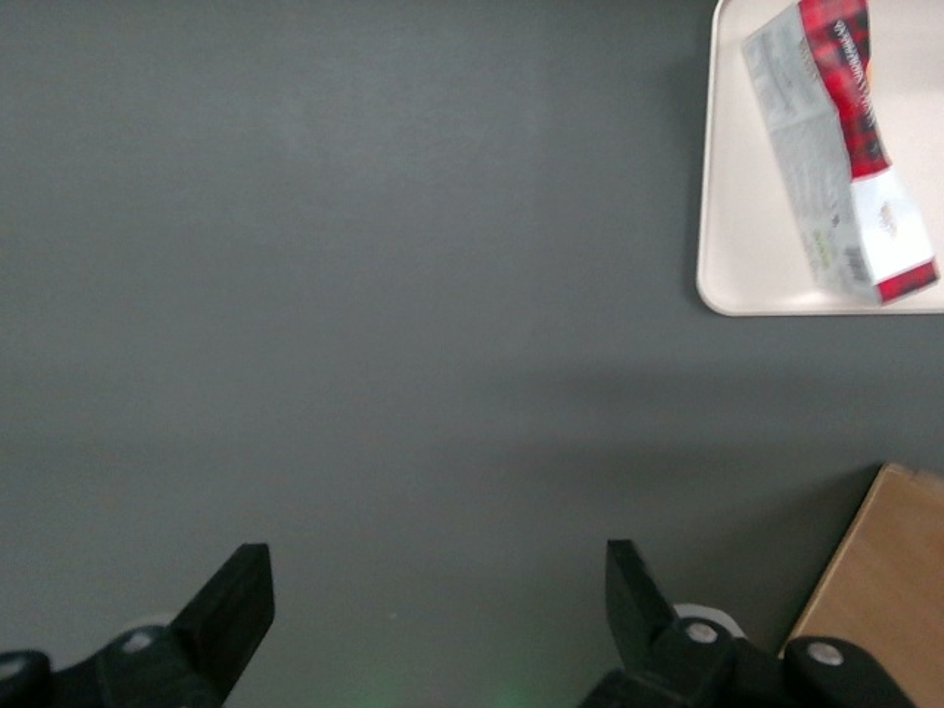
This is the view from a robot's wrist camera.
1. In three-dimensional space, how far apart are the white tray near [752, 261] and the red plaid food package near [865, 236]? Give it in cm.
Approximately 10.9 cm.
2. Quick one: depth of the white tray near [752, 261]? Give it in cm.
49.6 cm, roughly.
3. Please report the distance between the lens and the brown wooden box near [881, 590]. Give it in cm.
48.2 cm.
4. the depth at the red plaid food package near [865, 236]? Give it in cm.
Maybe 39.0 cm.
